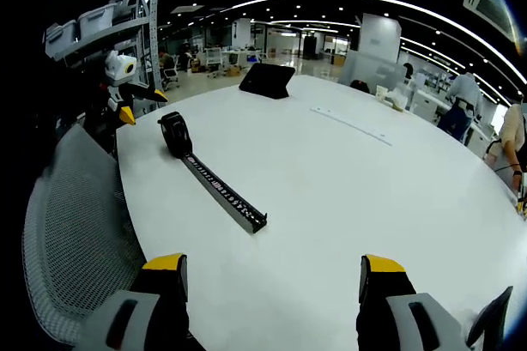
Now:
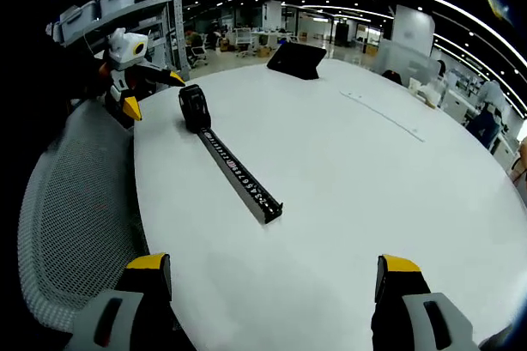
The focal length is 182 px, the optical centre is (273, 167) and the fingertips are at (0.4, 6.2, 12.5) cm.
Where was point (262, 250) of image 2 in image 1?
[253, 257]
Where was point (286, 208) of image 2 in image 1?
[270, 218]
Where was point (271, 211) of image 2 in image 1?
[257, 222]
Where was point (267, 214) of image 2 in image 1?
[254, 224]
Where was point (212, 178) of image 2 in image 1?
[199, 198]
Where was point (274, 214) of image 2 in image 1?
[260, 225]
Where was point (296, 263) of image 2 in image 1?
[285, 265]
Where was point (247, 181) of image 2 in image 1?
[233, 198]
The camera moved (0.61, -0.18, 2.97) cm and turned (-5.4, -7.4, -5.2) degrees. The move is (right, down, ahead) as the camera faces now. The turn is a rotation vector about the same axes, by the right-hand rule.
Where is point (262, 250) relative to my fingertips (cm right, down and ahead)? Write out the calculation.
Same point in image 1: (253, 257)
Lens distortion: too large to triangulate
Depth by eye ≈ 18.2 cm
Right of the camera ≈ -1.2 cm
Down from the camera ≈ 8.9 cm
From the fingertips = (right, down, depth) − fingertips = (-1.2, 8.9, 18.2) − (0.4, 6.2, 12.5) = (-1.6, 2.7, 5.7) cm
Between the fingers? no
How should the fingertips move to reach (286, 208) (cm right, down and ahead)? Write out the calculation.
Same point in image 1: (270, 218)
Lens distortion: small
Without the rotation = (270, 218) rotated by (5.4, 7.4, 5.2) degrees = (290, 201)
Shift in y = 201 − 208 = -7 px, too small to triangulate
Depth by eye ≈ 22.0 cm
Right of the camera = (x − centre x) × depth ÷ focal length = (286 − 273) × 22.0 ÷ 182 = 1.6 cm
Down from the camera = (y − centre y) × depth ÷ focal length = (208 − 167) × 22.0 ÷ 182 = 5.0 cm
From the fingertips = (right, down, depth) − fingertips = (1.6, 5.0, 22.0) − (0.4, 6.2, 12.5) = (1.2, -1.2, 9.5) cm
Between the fingers? no
